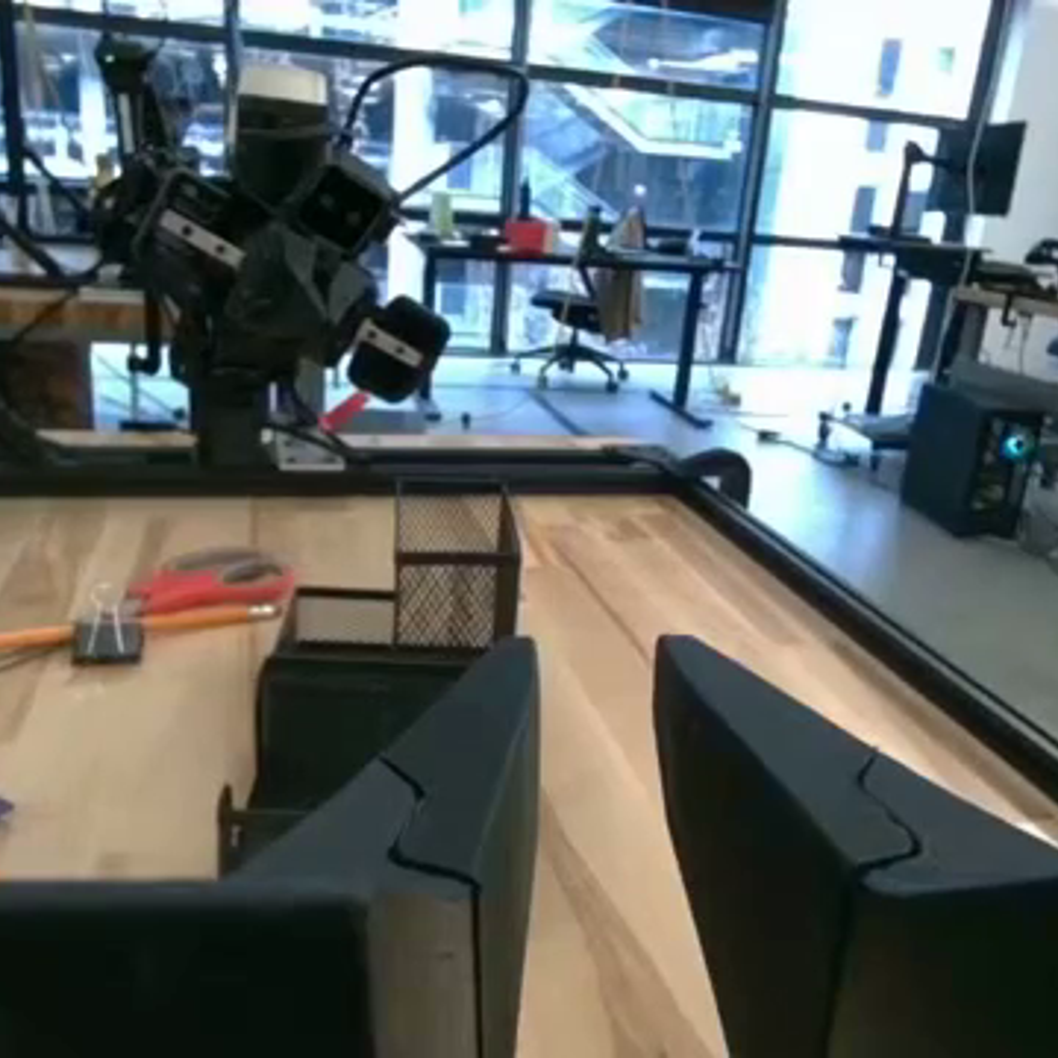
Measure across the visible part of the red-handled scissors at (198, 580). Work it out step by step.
Actual size ≈ 9.5 cm
Opposite edges: (129, 588), (290, 571)
Size in the image = √((290 − 129)² + (588 − 571)²) = 162 px
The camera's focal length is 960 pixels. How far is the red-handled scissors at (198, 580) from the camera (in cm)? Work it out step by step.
Depth = focal length × actual size / size in the image = 960 × 9.5 / 162 = 56.3 cm
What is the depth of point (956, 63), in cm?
436.8
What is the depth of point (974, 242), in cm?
403.7
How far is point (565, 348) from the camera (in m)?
4.537
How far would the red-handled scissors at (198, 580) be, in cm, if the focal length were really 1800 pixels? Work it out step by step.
Depth = focal length × actual size / size in the image = 1800 × 9.5 / 162 = 105.6 cm
